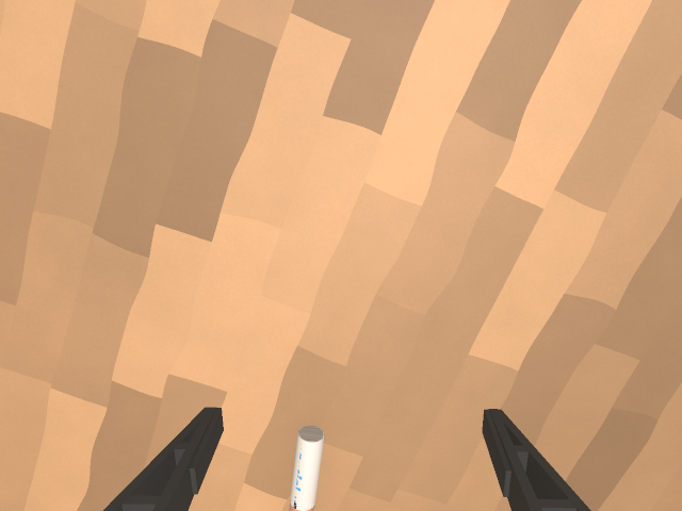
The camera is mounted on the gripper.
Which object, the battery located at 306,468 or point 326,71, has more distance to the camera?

battery located at 306,468

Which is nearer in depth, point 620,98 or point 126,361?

point 620,98

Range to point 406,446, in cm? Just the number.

21.8

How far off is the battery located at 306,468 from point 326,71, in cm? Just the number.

14.8

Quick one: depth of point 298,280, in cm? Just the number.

19.5

